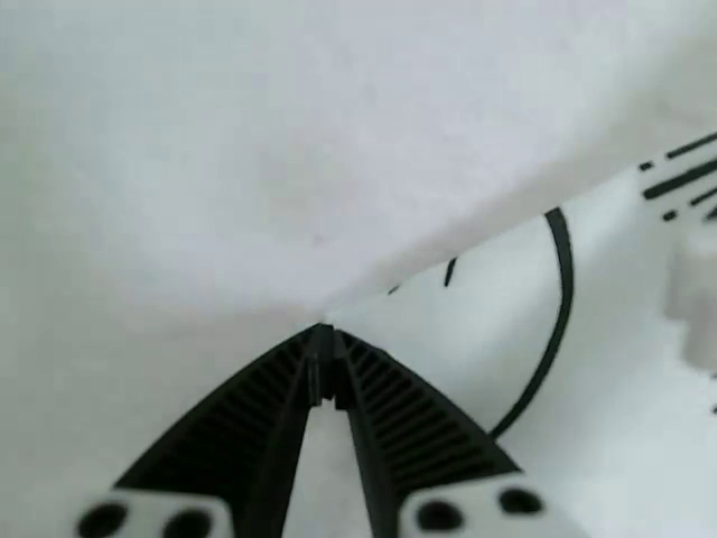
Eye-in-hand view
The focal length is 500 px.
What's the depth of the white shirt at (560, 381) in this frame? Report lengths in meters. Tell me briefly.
In camera coordinates, the white shirt at (560, 381) has a depth of 0.138 meters.
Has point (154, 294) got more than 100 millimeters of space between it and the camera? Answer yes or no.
Yes.
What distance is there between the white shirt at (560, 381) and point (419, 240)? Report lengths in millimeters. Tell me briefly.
Point (419, 240) lies at a distance from the white shirt at (560, 381) of about 55 millimeters.
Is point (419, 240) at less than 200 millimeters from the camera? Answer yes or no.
Yes.
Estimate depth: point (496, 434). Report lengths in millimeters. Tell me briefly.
The camera sees point (496, 434) at a depth of 142 millimeters.
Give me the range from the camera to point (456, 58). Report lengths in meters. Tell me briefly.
From where the picture was taken, point (456, 58) is about 0.125 meters away.
